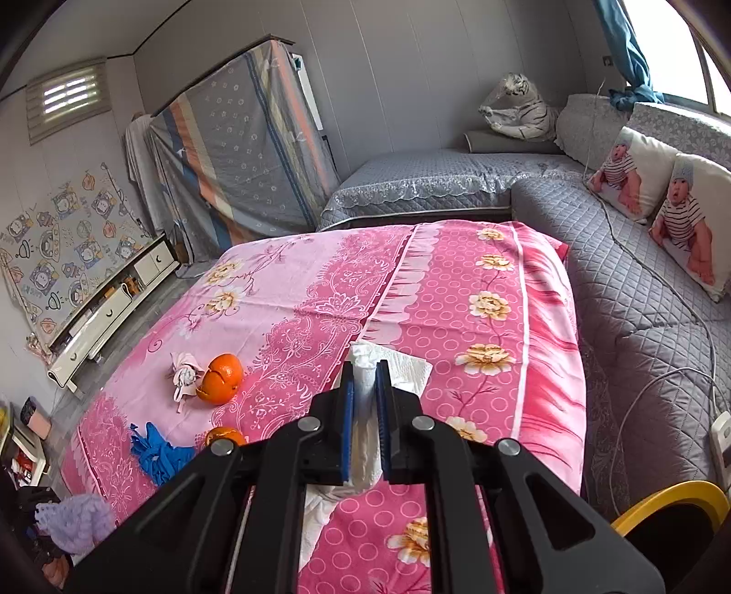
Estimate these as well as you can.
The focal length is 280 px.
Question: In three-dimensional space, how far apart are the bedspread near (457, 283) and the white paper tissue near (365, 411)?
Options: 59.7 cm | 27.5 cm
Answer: 27.5 cm

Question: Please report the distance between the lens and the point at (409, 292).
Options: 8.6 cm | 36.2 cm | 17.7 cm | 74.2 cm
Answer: 36.2 cm

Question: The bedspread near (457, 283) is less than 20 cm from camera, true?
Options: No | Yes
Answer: No

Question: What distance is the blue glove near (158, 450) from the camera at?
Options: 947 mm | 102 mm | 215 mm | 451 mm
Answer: 215 mm

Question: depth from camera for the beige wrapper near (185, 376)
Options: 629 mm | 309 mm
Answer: 309 mm

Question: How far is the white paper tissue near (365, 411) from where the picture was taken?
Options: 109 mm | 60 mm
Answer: 109 mm

